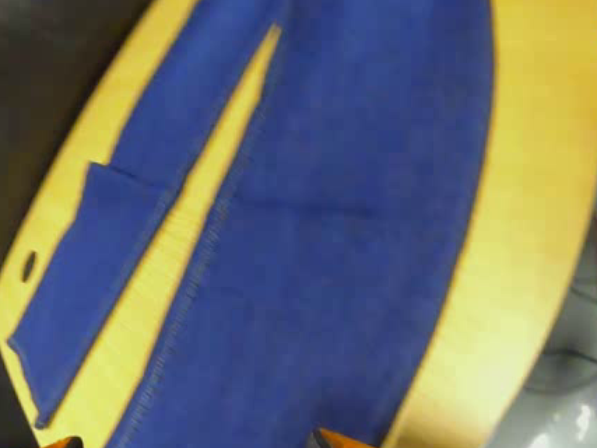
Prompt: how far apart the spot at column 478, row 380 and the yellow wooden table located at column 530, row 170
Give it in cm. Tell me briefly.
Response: Looks like 11.9 centimetres.

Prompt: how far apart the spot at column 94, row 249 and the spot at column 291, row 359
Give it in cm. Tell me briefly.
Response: Looks like 30.3 centimetres.

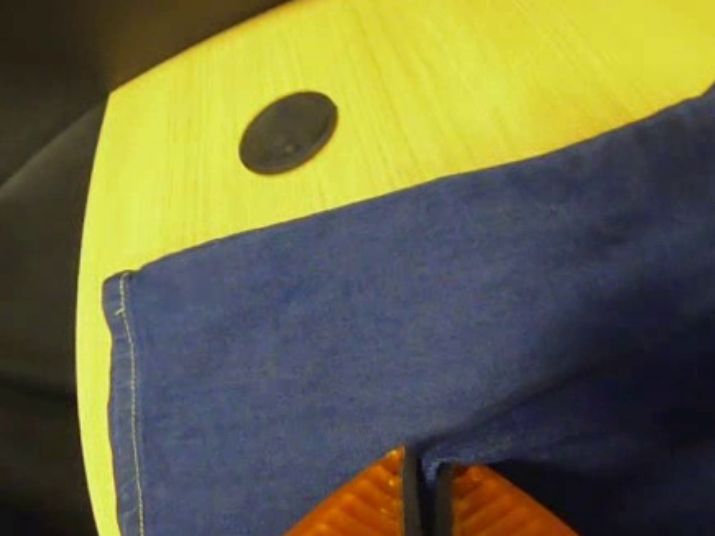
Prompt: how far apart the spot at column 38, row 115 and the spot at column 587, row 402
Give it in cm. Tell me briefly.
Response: Looks like 42.7 centimetres.

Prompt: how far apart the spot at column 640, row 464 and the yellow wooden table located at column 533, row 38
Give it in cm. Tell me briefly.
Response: Looks like 23.8 centimetres.

